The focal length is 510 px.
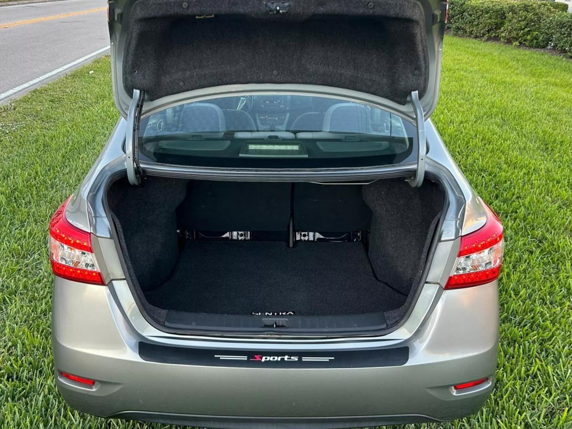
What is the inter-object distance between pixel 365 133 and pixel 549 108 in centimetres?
653

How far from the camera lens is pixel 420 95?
2.26m

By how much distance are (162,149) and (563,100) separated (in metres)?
7.99

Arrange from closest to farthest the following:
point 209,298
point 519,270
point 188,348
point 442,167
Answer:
point 188,348
point 442,167
point 209,298
point 519,270

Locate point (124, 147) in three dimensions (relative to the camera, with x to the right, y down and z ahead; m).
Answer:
(-0.69, -0.29, 2.14)

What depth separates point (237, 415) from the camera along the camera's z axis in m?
1.76

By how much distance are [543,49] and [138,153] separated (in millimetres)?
14587

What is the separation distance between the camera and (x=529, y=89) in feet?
29.3

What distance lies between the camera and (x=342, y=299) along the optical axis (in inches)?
106

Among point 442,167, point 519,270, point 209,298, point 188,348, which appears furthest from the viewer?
point 519,270

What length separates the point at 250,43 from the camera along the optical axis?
7.23 feet

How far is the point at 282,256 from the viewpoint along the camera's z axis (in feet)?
10.2

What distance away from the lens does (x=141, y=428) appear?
2148mm

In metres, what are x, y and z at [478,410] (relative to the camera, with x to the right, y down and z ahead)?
(0.70, 0.72, 1.93)

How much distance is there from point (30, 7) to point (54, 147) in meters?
25.5

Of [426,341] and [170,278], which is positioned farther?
[170,278]

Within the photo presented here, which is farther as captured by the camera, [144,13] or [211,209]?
[211,209]

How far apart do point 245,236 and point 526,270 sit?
73.7 inches

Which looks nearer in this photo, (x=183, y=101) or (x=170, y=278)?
(x=183, y=101)

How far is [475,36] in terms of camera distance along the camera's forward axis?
1692 cm

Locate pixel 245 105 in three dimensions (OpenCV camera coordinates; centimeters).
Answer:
(-19, -51, 234)

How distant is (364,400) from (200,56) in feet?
5.10

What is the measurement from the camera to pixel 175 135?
216 cm
